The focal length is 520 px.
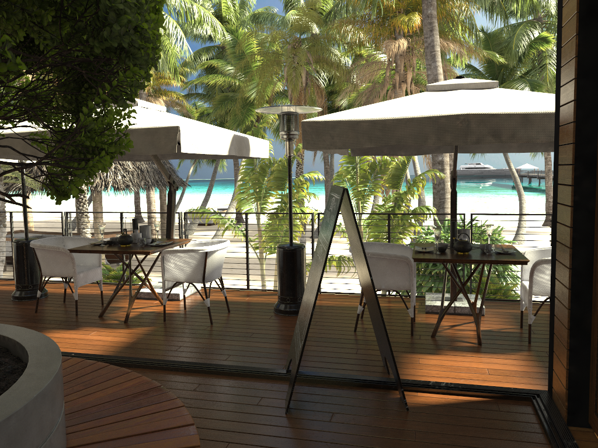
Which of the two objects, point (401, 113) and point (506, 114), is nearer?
point (506, 114)

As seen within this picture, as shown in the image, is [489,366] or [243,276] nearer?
[489,366]

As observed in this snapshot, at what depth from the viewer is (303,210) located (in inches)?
395

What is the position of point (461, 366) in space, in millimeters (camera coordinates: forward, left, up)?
(3929, -1230, -1159)

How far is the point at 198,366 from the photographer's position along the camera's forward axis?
3.94 meters

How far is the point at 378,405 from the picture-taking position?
3307mm

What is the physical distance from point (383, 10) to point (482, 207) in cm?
3700

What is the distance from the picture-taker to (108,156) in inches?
61.6

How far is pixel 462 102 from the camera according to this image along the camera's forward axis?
389 cm

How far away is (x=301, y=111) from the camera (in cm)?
565

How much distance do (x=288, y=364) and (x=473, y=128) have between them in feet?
6.95

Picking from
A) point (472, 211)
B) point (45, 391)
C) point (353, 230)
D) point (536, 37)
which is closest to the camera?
point (45, 391)

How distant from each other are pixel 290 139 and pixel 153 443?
3859 mm

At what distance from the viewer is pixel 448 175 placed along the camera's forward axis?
11.7 m

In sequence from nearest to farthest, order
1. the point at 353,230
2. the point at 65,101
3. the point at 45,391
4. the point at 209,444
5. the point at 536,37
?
the point at 45,391 < the point at 65,101 < the point at 209,444 < the point at 353,230 < the point at 536,37

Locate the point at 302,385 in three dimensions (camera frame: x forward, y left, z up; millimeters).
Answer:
(3625, -22, -1204)

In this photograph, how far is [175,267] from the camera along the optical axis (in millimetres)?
5138

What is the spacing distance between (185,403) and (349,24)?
17.7 metres

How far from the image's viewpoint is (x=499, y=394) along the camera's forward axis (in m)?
3.36

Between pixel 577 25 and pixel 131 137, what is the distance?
3.22 m

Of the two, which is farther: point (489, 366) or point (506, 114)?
point (489, 366)

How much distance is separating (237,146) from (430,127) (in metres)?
2.32

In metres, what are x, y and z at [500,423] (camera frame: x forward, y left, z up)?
(3.05, -1.18, -1.23)
